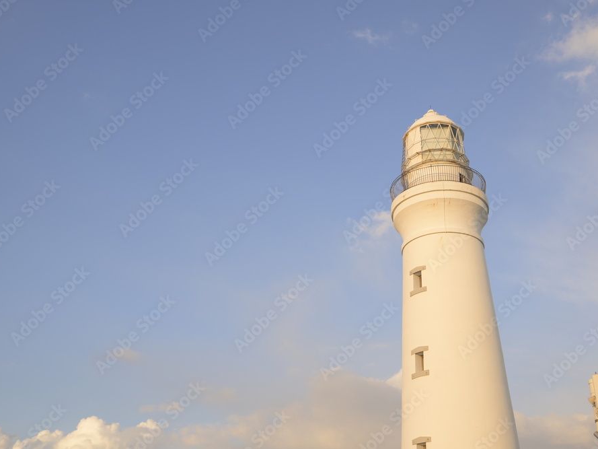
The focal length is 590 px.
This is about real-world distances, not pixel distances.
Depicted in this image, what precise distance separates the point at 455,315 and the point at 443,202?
3886 millimetres

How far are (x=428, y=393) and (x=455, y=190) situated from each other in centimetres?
680

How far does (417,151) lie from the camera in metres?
22.0

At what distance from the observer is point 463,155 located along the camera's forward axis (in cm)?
2188

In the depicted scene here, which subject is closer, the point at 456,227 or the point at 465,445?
the point at 465,445

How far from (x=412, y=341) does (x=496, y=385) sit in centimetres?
288

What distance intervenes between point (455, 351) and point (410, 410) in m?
2.35

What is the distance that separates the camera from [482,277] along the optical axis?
791 inches

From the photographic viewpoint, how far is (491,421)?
57.8 ft

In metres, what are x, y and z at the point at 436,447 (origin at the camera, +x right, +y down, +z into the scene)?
(4.02, 6.53, 17.39)

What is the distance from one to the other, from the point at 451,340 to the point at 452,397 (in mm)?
1760

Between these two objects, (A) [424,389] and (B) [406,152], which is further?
(B) [406,152]

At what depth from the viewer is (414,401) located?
61.0ft

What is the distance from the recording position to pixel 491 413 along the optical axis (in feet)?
58.2

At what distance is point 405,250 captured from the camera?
69.7ft

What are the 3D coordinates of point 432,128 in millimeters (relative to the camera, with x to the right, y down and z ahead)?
(4995, -3567, 22130)

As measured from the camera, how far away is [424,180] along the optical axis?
21012mm

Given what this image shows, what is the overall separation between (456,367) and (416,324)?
2002mm

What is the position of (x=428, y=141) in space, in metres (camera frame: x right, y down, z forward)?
(4.78, -3.09, 21.96)

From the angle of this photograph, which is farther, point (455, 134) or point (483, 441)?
point (455, 134)

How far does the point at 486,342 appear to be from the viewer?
1884 cm
